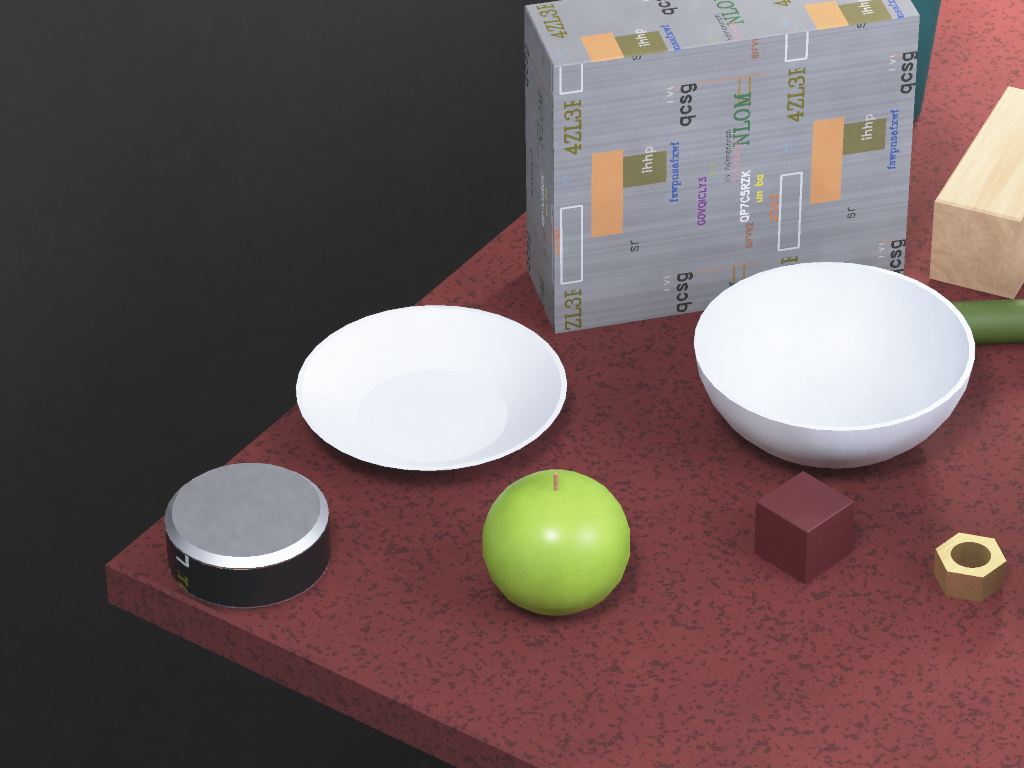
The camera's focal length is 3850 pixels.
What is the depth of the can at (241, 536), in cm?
197.2
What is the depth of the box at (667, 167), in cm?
215.1
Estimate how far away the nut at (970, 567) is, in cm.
198.0
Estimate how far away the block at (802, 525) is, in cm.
209.0
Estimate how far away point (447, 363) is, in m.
2.137
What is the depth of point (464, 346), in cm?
213.9
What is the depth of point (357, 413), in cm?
210.5
